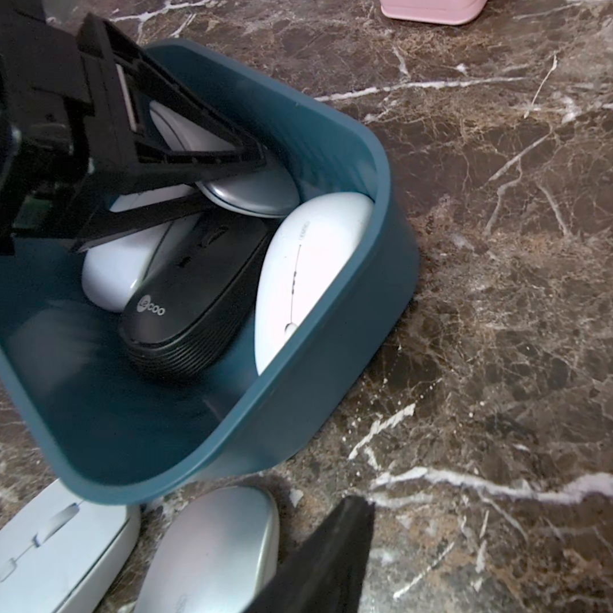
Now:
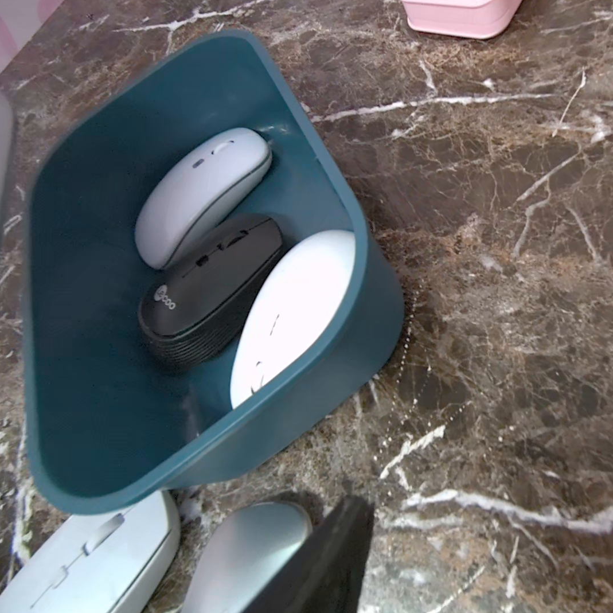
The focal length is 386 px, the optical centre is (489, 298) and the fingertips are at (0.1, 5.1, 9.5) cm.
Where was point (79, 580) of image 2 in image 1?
[28, 572]
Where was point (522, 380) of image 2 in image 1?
[493, 356]
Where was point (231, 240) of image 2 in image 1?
[212, 237]
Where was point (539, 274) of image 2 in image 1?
[511, 252]
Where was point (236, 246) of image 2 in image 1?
[219, 242]
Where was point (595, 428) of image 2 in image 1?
[565, 400]
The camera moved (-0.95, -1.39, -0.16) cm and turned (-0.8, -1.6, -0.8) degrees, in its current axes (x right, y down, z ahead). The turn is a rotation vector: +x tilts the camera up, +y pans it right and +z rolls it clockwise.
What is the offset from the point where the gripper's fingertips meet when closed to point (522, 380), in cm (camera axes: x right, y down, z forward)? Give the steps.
In image 1: (493, 356)
Lens distortion: small
With the camera's turn undone = (493, 356) rotated by (0.8, 1.6, 0.8) degrees = (503, 351)
Disparity in y = 351 − 380 = -29 px
Pixels from centre = 351 − 298 = 53 px
Depth = (focal length × move down − pixels from centre × move ahead) / disparity = (386 × (-1.39) − 53 × (-0.16)) / (-29) = (-536.54 − (-8.48)) / (-29) = -528.06 / (-29) = 18.2 cm
Right of the camera ≈ 1.6 cm
Down from the camera ≈ 3.6 cm
Offset = (right, down, depth) − fingertips = (1.6, 3.6, 18.2) − (0.1, 5.1, 9.5) = (1.5, -1.5, 8.7) cm
Would the fingertips close on that exact spot? no
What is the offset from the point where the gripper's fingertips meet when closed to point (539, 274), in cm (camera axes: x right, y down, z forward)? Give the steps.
In image 1: (511, 252)
Lens distortion: small
With the camera's turn undone = (511, 252) rotated by (0.8, 1.6, 0.8) degrees = (523, 247)
Disparity in y = 247 − 274 = -27 px
Pixels from centre = 247 − 298 = -51 px
Depth = (focal length × move down − pixels from centre × move ahead) / disparity = (386 × (-1.39) − (-51) × (-0.16)) / (-27) = (-536.54 − 8.16) / (-27) = -544.7 / (-27) = 20.2 cm
Right of the camera ≈ 2.6 cm
Down from the camera ≈ -1.1 cm
Offset = (right, down, depth) − fingertips = (2.6, -1.1, 20.2) − (0.1, 5.1, 9.5) = (2.5, -6.2, 10.7) cm
Would the fingertips close on that exact spot? no
